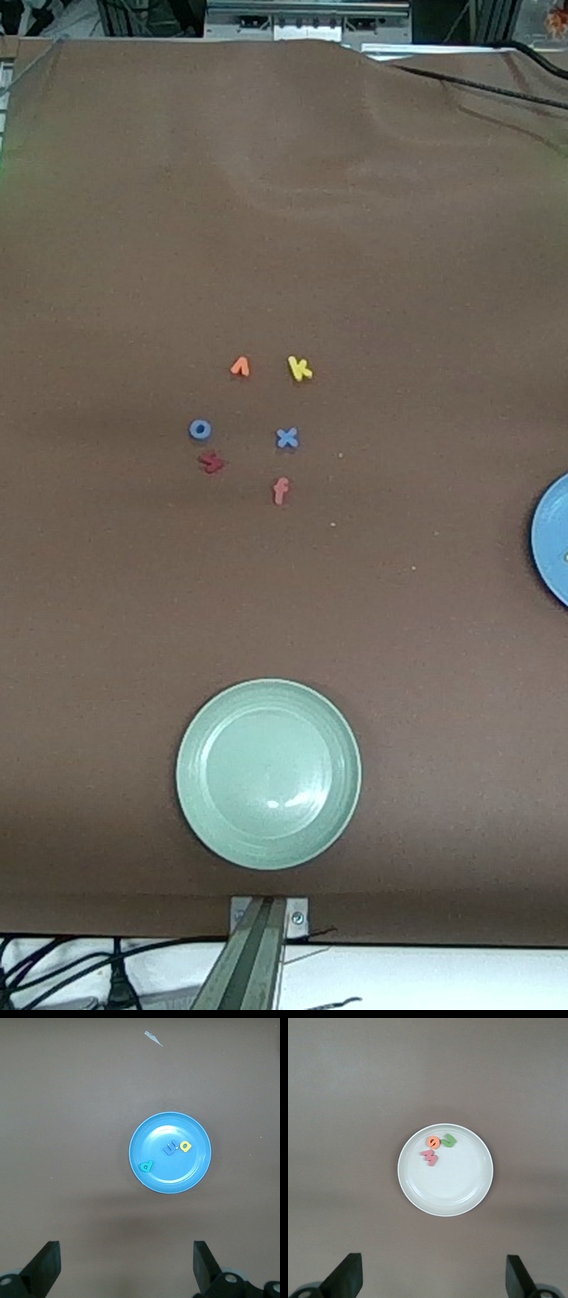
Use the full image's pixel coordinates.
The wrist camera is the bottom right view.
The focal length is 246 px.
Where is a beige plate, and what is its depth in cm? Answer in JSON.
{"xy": [451, 1190], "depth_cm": 54.2}
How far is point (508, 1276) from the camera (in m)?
0.14
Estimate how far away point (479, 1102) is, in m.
0.50
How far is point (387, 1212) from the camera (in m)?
0.56
